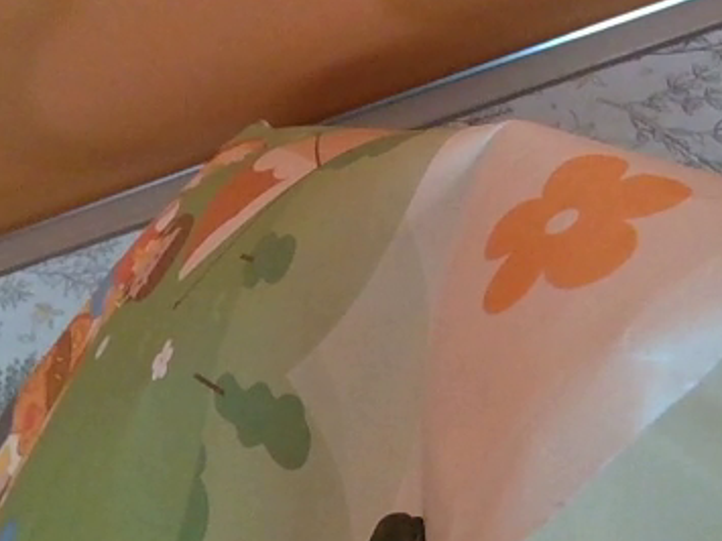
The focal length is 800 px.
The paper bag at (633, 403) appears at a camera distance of 0.081 meters.
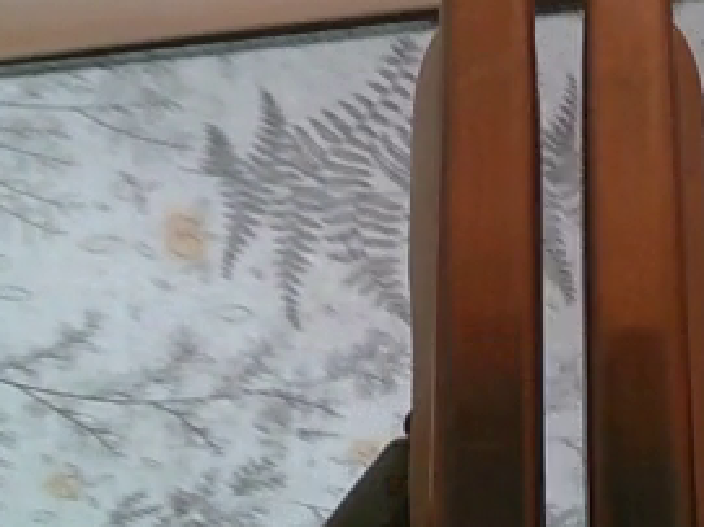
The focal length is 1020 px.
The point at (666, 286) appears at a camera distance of 0.071 meters.
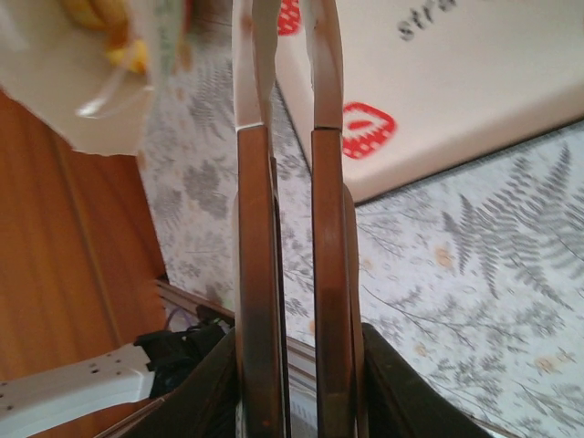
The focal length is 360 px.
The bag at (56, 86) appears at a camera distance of 0.341 meters.
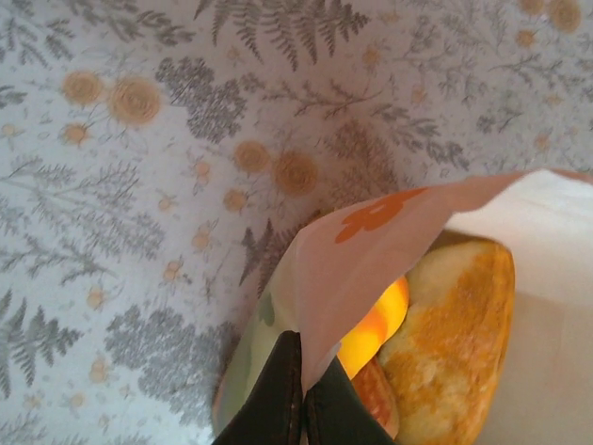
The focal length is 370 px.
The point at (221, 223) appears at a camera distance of 0.310 meters.
